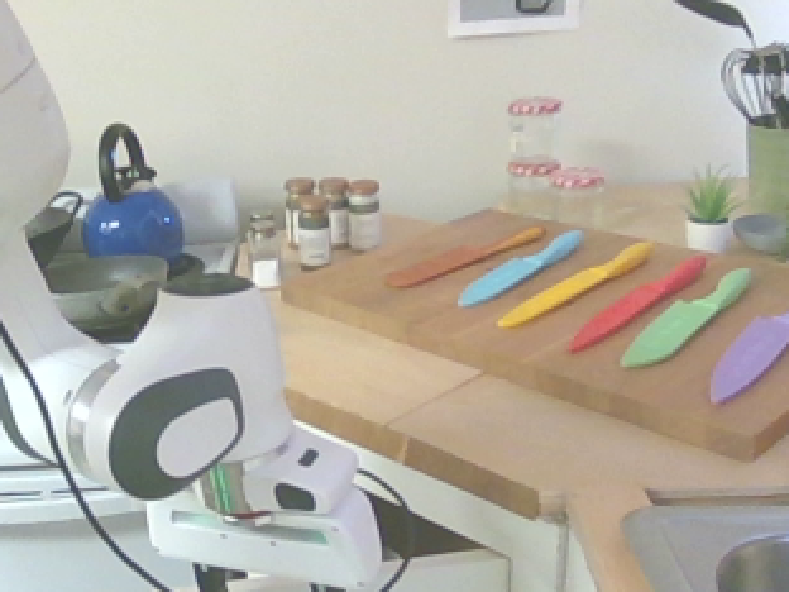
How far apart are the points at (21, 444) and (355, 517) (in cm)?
25.7
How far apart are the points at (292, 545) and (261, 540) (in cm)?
2.7
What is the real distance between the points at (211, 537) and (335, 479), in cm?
14.1
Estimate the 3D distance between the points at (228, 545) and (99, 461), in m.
0.191
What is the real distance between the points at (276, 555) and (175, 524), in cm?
9.4
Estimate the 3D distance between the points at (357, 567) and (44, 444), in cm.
25.6
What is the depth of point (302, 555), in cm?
78.1
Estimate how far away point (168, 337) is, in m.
0.681
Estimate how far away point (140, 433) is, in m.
0.645
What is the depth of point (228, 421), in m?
0.686
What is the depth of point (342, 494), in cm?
75.3
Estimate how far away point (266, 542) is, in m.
0.793
